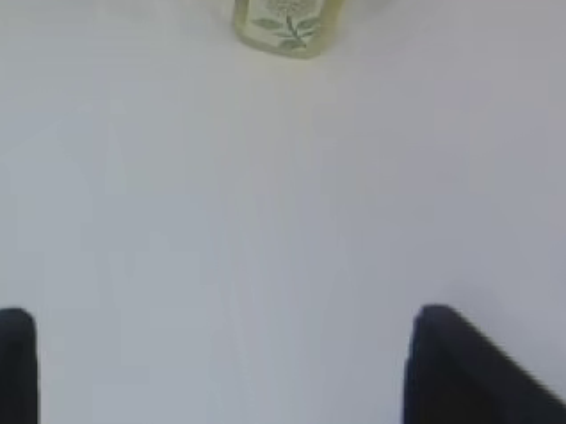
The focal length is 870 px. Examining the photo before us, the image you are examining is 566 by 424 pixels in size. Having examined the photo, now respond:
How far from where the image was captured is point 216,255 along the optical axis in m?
0.413

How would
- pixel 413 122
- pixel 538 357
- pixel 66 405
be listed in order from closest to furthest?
pixel 66 405 < pixel 538 357 < pixel 413 122

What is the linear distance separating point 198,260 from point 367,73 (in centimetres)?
14.1

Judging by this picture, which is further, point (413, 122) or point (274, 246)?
point (413, 122)

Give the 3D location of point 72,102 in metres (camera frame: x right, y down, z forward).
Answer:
(-0.108, -0.056, 0.438)

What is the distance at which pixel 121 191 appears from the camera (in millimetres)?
421

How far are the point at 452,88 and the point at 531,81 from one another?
43 millimetres

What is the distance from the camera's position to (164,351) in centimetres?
39.0

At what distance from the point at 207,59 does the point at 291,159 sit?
72mm

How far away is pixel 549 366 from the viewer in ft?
1.353

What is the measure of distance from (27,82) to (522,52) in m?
0.267

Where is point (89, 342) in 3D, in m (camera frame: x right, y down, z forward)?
(-0.085, 0.058, 0.387)

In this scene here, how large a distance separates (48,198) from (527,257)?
230 millimetres

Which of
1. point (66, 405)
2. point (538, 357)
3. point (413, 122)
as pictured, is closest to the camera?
point (66, 405)

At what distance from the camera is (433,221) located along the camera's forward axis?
436 mm

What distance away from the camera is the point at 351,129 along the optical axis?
0.453 metres

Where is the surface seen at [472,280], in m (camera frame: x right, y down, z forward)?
(0.088, 0.031, 0.425)

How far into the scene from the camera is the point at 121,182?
1.386ft

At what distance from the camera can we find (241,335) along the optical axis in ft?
1.306

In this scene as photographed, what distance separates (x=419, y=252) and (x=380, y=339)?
0.049m

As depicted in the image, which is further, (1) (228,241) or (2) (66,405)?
(1) (228,241)

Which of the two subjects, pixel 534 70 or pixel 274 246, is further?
pixel 534 70

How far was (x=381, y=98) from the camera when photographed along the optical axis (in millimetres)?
463
